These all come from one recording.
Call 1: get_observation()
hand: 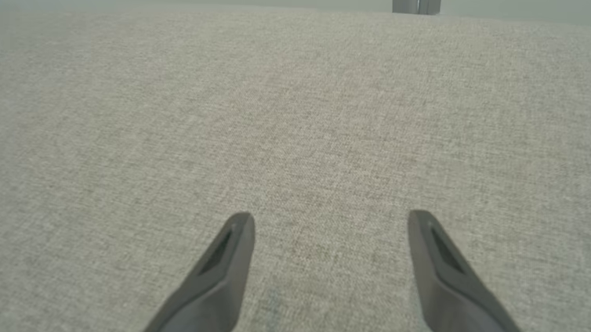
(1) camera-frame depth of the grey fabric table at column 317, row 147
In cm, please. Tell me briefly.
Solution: About 16.9 cm from the camera.
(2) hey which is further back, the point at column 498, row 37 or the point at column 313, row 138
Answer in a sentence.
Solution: The point at column 498, row 37 is farther.
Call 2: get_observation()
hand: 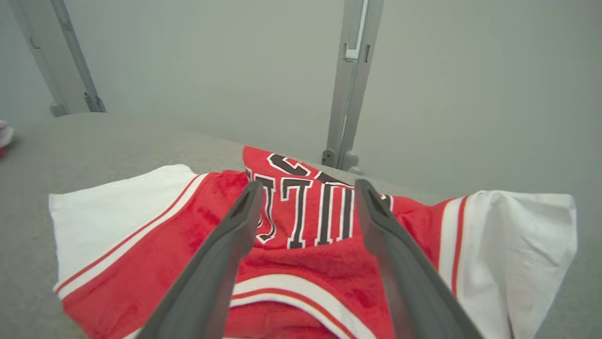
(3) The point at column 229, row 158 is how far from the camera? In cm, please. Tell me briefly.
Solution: Somewhere near 30.0 cm.
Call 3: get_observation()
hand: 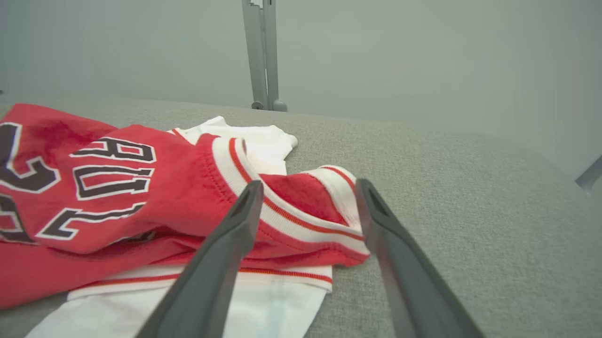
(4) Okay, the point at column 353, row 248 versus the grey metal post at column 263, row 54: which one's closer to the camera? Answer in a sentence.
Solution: The point at column 353, row 248 is the nearer one.
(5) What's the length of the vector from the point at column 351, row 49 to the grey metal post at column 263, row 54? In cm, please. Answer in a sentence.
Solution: It comes to 20.9 cm.
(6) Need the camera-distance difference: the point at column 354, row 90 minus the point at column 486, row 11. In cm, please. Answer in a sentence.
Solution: It's 16.9 cm farther away.
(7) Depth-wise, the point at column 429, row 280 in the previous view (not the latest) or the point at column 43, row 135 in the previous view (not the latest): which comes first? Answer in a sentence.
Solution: The closer one is the point at column 429, row 280 in the previous view (not the latest).
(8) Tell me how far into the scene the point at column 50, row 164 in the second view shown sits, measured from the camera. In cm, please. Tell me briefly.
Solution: Looks like 27.5 cm.
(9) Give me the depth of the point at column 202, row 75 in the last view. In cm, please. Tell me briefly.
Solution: 61.0 cm from the camera.
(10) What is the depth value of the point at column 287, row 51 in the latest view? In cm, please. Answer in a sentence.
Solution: I'd estimate 55.3 cm.
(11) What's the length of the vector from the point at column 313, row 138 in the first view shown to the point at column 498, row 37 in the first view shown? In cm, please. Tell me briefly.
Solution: About 13.8 cm, straight-line.
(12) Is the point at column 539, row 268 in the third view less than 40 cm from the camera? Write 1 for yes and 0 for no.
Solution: 1
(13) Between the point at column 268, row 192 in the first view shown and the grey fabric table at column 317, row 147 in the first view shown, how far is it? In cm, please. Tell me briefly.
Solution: 3.2 cm or so.
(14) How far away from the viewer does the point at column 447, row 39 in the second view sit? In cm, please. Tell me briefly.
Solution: Close to 38.2 cm.
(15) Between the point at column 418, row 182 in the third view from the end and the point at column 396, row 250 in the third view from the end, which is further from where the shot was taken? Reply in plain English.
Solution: Farther: the point at column 418, row 182 in the third view from the end
